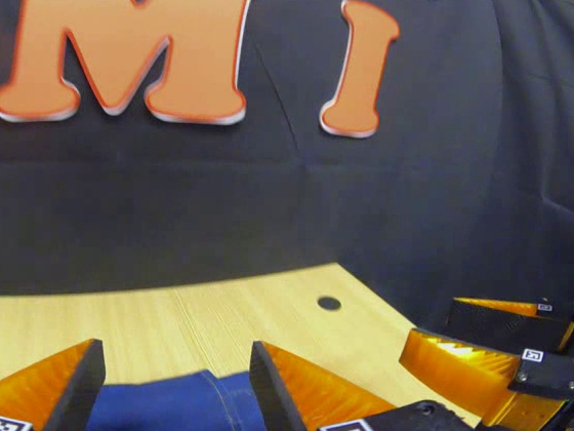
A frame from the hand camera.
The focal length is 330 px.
### Find the distance between pixel (361, 46) and the camera. Measure in cm. Answer in a sentence.
Pixel (361, 46) is at a depth of 45.8 cm.

### Estimate the distance from the camera to pixel (360, 57). Measure in cm. Answer in a sentence.
Pixel (360, 57) is at a depth of 46.9 cm.

### Pixel (349, 14) — depth? Measure in cm. Answer in a sentence.
The depth at pixel (349, 14) is 42.4 cm.

